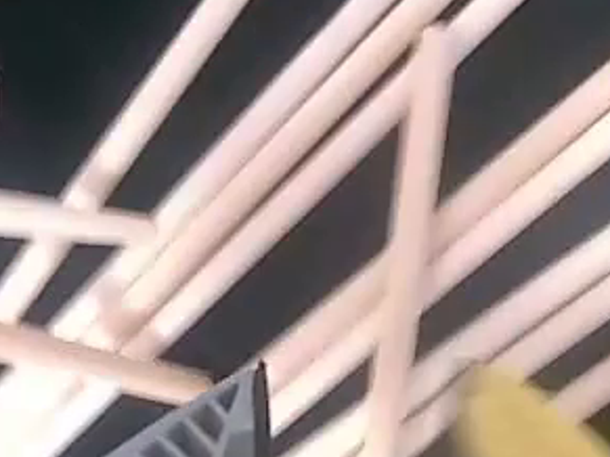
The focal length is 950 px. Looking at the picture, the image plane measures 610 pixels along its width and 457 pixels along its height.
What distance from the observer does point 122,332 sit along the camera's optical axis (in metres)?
0.180

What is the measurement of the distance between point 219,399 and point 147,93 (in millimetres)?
75

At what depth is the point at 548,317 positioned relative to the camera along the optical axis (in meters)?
0.160

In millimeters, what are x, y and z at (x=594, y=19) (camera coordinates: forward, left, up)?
(161, -49, 36)

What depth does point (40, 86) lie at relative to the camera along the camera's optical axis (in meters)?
0.185

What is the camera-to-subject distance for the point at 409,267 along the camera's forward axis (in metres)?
0.166

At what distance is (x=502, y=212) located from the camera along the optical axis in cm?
16.3

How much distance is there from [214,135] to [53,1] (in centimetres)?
4.1

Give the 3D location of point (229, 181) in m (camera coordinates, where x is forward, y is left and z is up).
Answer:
(0.176, 0.014, 0.009)

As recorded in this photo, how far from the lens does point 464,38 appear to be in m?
0.166

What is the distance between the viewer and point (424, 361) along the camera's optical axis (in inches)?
6.51

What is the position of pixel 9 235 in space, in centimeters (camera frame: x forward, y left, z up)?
(18.4, 5.6, -0.1)

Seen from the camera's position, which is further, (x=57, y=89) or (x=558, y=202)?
(x=57, y=89)

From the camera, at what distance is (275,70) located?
0.575 feet

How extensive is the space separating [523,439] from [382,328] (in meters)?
0.054

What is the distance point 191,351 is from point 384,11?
71mm

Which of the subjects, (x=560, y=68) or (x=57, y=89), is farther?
(x=57, y=89)

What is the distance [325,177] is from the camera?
172 millimetres

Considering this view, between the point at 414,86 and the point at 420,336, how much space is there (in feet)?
0.144

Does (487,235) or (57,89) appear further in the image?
(57,89)

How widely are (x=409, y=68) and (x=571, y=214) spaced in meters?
0.038
